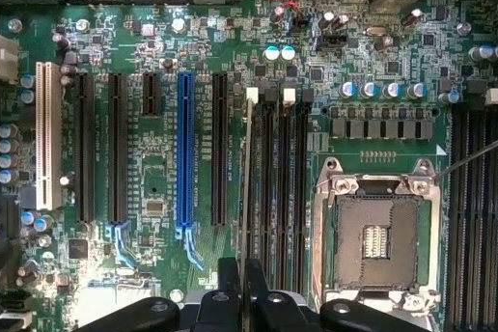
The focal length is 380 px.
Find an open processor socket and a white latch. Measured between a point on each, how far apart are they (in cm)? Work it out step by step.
Open processor socket: at (375, 237), depth ~ 22.9 cm
White latch: at (251, 96), depth ~ 21.2 cm
Offset across the image ~ 11.3 cm
Depth offset = 22.9 - 21.2 = 1.7 cm
Total distance = sqrt(offset across the image**2 + depth offset**2) = sqrt(11.3**2 + 1.7**2) = 11.4 cm
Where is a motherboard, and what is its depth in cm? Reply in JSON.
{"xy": [153, 170], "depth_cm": 23.3}
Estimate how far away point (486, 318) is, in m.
0.227
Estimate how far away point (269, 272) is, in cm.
22.9
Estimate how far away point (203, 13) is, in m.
0.228
